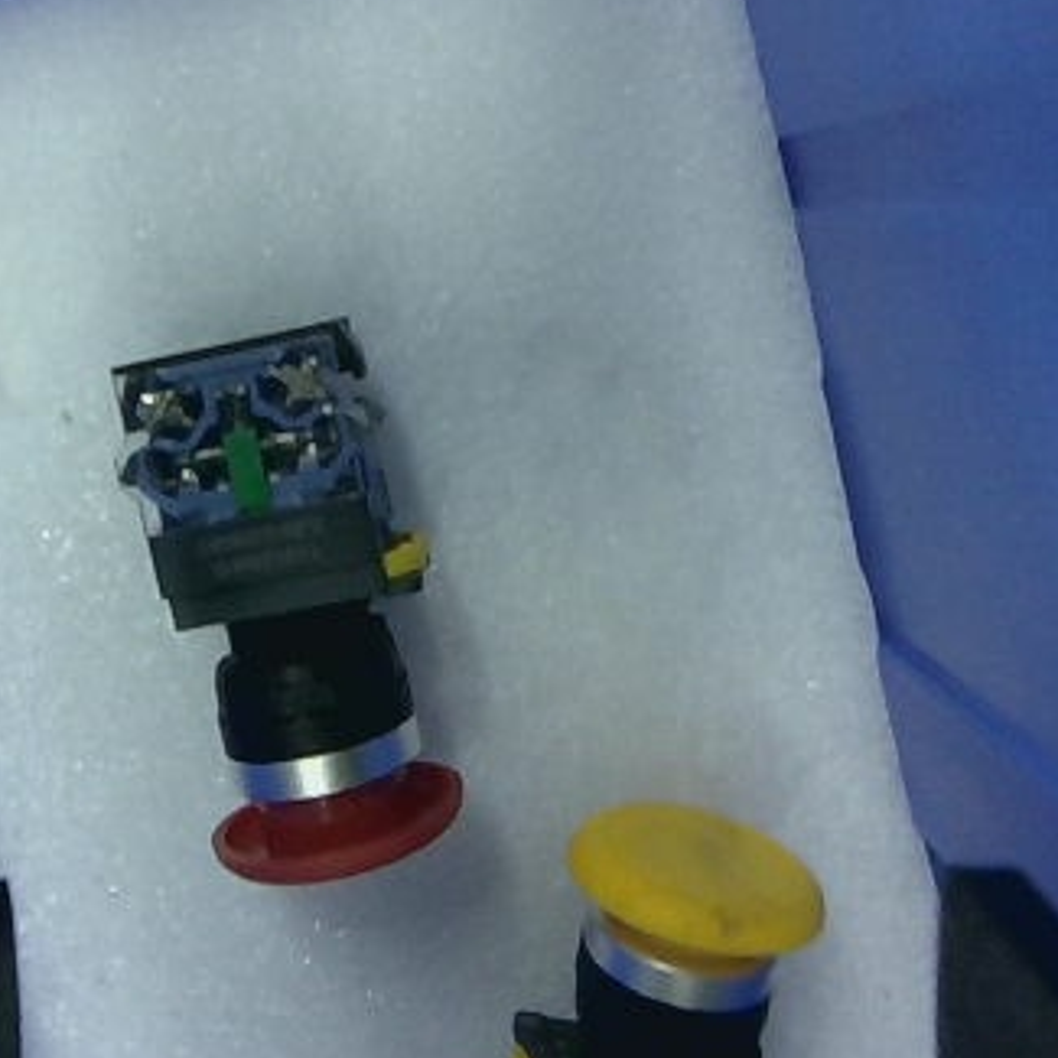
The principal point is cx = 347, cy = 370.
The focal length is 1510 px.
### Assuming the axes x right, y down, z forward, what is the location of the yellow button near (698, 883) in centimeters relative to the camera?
(5.2, 7.6, 22.4)

